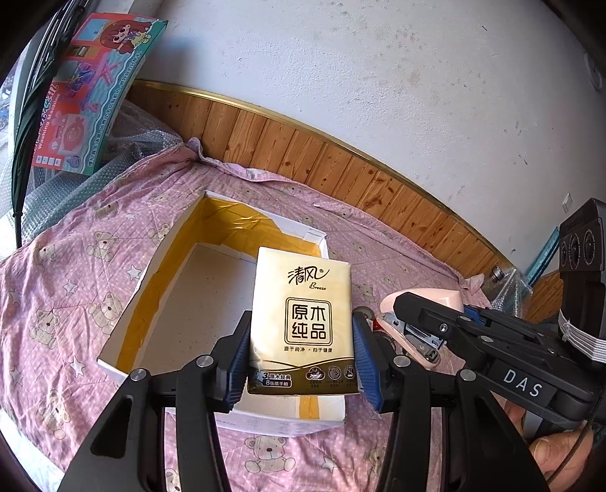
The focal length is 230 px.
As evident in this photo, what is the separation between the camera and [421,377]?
67mm

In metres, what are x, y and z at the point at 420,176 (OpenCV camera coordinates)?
(0.383, -0.261, 0.657)

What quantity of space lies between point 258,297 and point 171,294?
0.939ft

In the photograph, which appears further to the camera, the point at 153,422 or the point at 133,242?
the point at 133,242

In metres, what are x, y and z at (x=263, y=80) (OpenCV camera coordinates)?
(-0.113, -0.504, 0.520)

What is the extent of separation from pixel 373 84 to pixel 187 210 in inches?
23.26

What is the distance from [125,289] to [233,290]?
188 mm

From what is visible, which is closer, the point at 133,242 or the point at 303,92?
the point at 133,242

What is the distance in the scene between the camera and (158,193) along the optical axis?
46.3 centimetres

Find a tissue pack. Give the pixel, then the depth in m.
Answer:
[303, 322], 0.106 m

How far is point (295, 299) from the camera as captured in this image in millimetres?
110

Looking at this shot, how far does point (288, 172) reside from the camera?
2.260ft

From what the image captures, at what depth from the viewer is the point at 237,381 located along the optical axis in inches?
2.99

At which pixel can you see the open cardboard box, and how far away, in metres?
(159, 288), 0.271 metres

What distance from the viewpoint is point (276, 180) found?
26.59 inches

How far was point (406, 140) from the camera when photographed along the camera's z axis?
23.38 inches

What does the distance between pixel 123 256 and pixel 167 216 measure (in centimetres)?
13.1

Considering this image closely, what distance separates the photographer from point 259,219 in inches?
15.14

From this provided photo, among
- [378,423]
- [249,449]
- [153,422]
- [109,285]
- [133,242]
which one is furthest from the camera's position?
[133,242]

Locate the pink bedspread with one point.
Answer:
(76, 273)
